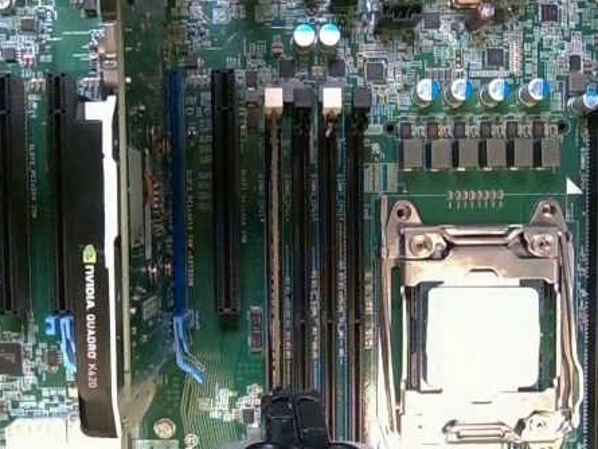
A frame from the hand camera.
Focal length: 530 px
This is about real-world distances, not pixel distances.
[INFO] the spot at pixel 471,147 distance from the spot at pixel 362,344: 9 centimeters
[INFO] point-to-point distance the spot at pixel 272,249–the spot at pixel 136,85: 8 centimeters
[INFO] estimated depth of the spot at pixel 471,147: 21 centimeters
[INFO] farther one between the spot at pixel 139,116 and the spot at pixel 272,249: the spot at pixel 272,249
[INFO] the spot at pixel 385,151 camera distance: 21 centimeters
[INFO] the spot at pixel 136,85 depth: 14 centimeters
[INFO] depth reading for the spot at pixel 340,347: 20 centimeters
